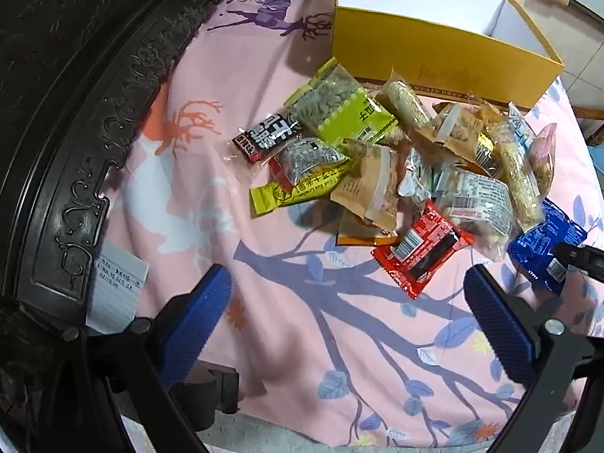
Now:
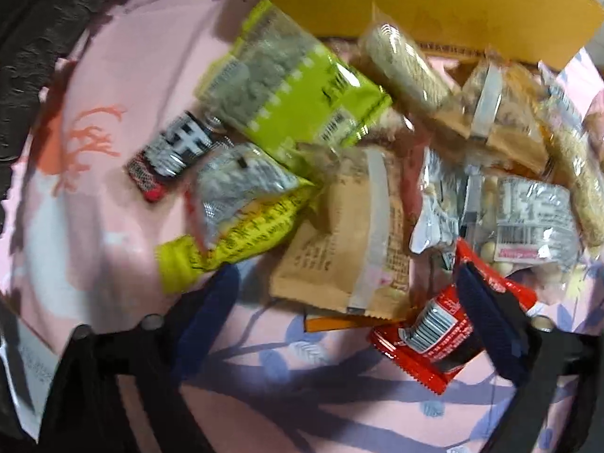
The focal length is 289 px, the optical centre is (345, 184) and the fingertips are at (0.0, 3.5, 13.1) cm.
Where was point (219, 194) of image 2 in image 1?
[302, 159]
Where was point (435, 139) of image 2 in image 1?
[419, 145]
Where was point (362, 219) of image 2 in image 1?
[375, 175]
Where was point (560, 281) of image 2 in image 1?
[497, 241]
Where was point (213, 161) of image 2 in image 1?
[295, 143]
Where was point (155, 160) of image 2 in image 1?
[256, 138]
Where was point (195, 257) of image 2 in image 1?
[280, 193]
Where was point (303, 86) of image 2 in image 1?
[350, 109]
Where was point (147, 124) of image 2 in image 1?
[241, 117]
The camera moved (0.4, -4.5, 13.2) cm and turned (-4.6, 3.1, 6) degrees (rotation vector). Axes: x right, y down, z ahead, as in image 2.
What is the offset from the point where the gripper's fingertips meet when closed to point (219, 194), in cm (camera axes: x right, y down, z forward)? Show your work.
In image 1: (302, 159)
Lens distortion: too large to triangulate
Depth ≈ 13.8 cm
Right of the camera ≈ -6.4 cm
Down from the camera ≈ 0.5 cm
From the fingertips = (right, down, depth) - fingertips = (-6.4, 0.5, 13.8) - (0.0, 3.5, 13.1) = (-6.4, -3.0, 0.7) cm
Would closing now pinch that exact spot? no
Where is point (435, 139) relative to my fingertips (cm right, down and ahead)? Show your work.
In image 1: (419, 145)
Lens distortion: small
With the camera's turn undone = (419, 145) rotated by (4.6, -3.1, -6) degrees = (398, 115)
Shift in x = 398 - 435 = -37 px
Pixels from centre = 398 - 345 = 53 px
Depth = (focal length × move right - pixels from centre × move ahead) / shift = (289 × 0.4 - 53 × 13.2) / (-37) = (115.6 - 699.6) / (-37) = -584 / (-37) = 15.8 cm
Right of the camera ≈ 5.1 cm
Down from the camera ≈ -2.5 cm
From the fingertips = (right, down, depth) - fingertips = (5.1, -2.5, 15.8) - (0.0, 3.5, 13.1) = (5.1, -6.0, 2.7) cm
Would closing now pinch that exact spot? no
